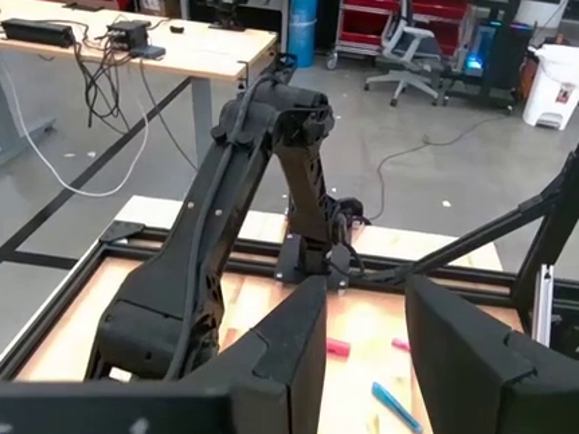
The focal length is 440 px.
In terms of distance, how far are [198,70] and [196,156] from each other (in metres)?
1.031

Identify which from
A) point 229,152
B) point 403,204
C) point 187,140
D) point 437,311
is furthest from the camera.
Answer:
point 187,140

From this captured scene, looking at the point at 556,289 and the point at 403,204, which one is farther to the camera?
the point at 403,204

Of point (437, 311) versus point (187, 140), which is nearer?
point (437, 311)

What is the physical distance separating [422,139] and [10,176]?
8.697ft

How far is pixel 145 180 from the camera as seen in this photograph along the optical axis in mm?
2605

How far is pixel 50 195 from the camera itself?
244.4 cm

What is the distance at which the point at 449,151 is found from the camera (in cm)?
307.4

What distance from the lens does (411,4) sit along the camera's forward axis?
11.955 feet

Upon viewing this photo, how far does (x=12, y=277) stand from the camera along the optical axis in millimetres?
1957

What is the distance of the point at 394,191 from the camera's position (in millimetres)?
2603

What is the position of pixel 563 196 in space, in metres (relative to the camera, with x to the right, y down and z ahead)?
(0.390, -0.029, 0.582)

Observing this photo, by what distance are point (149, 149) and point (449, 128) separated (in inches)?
88.09

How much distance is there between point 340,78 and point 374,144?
4.322ft

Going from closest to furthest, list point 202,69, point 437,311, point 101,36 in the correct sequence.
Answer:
point 437,311 < point 202,69 < point 101,36

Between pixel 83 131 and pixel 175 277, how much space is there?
10.108 feet

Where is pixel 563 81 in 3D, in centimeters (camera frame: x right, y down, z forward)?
(218.3, -108.4, 326.8)

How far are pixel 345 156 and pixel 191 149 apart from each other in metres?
1.014

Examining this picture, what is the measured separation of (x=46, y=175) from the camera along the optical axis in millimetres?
2596

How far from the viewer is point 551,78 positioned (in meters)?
3.285

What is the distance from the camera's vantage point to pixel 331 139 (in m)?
3.110

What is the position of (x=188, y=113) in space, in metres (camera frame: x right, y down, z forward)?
(-0.742, -0.771, 3.340)
